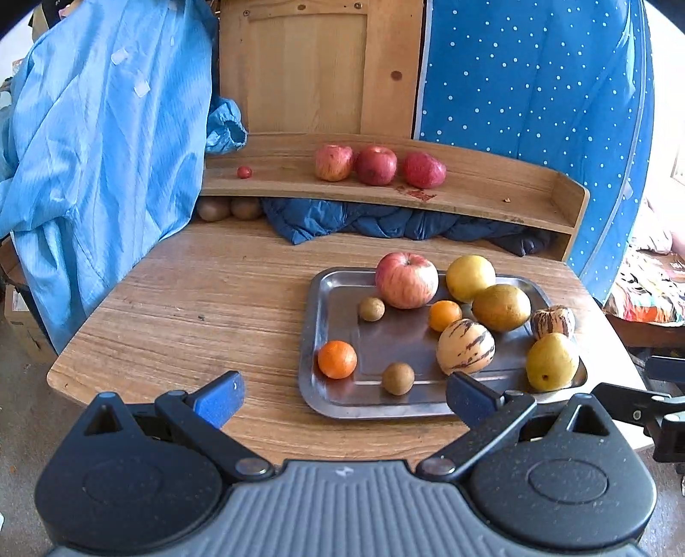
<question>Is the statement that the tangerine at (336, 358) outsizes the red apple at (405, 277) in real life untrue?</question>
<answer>yes</answer>
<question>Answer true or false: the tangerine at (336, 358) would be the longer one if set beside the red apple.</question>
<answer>false</answer>
